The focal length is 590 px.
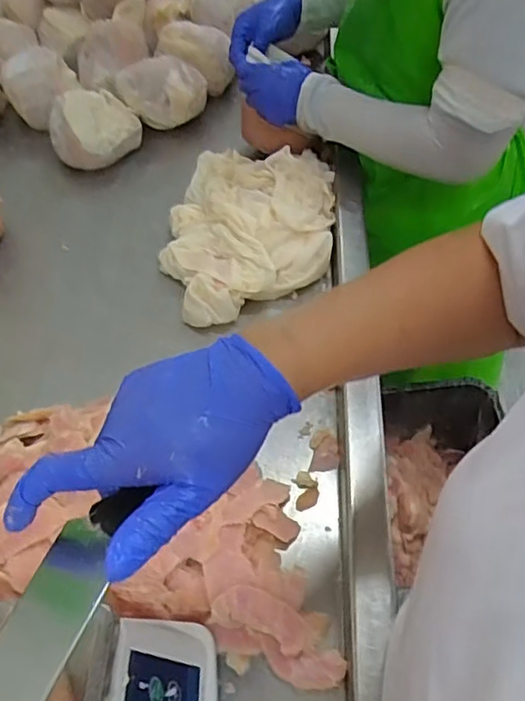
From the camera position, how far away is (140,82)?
940mm

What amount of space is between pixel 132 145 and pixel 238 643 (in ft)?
2.430

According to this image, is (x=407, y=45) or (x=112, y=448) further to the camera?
(x=407, y=45)

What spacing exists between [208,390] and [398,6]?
0.616 meters

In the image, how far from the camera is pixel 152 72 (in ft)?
3.107

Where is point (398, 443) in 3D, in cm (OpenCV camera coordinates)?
(26.2, 17.8, 114.0)

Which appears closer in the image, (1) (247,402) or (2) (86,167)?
(1) (247,402)

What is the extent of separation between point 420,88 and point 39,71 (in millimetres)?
612

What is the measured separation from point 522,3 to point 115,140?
1.918 ft

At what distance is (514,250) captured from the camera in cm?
34.5

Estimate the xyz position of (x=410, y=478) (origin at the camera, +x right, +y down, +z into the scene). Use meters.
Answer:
(0.270, 0.233, 1.082)

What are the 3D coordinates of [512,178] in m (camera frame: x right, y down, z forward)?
(0.373, -0.256, 0.884)

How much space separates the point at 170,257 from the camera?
767 mm

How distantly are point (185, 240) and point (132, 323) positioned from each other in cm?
12.6

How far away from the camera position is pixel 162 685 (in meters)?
0.413

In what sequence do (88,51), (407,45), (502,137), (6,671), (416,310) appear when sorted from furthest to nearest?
(88,51) → (407,45) → (502,137) → (416,310) → (6,671)

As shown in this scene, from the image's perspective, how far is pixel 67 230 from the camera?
33.11 inches

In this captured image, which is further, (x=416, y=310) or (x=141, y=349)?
(x=141, y=349)

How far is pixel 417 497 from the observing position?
3.430 ft

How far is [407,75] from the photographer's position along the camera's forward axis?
792mm

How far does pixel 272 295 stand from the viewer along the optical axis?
28.66 inches

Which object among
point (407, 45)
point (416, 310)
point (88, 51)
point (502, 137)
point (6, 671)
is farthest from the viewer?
point (88, 51)

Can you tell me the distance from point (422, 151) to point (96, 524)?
0.570 m
